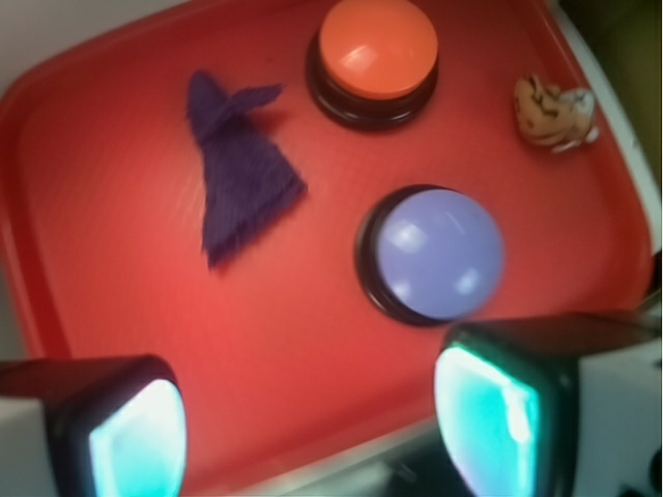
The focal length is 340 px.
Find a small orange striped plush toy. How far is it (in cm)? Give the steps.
Position in the image: (554, 112)
Edge pixels: (514, 117), (595, 109)
Apparent size = √((595 − 514)² + (117 − 109)²) = 81 px
Real size ≈ 5.0 cm
Depth = focal length × real size ÷ apparent size = 340 × 5.0 ÷ 81 = 21.0 cm
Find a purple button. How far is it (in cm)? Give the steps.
Position in the image: (439, 254)
Edge pixels: (356, 256), (503, 256)
Apparent size = 503 − 356 = 147 px
Real size ≈ 8.4 cm
Depth = focal length × real size ÷ apparent size = 340 × 8.4 ÷ 147 = 19.4 cm
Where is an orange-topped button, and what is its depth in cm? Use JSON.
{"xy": [376, 53], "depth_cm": 19.0}
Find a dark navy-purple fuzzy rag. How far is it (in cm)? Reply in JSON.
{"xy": [240, 175], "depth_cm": 20.8}
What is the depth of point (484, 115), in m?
0.226
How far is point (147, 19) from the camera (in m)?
0.207
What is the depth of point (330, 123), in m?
0.221
